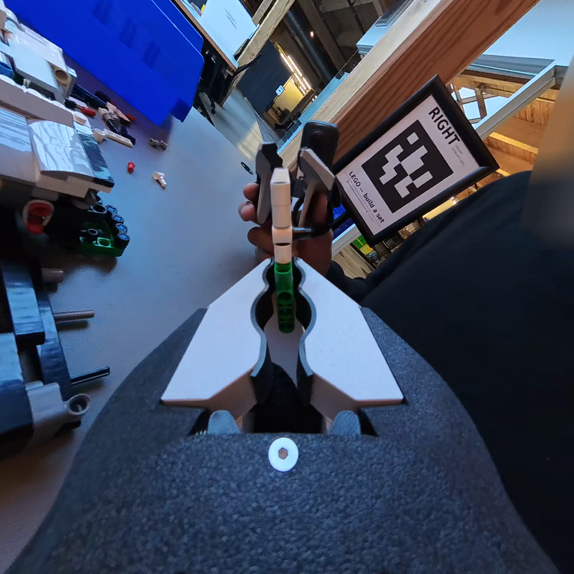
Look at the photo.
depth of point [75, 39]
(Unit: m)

Around 0.253 m.

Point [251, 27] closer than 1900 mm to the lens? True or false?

False.

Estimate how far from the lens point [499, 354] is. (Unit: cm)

Roughly 21.6 cm.

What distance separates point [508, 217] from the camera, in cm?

Roughly 28.0 cm.

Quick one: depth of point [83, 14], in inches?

9.5 in or so.

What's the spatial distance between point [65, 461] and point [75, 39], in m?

Approximately 0.389 m.

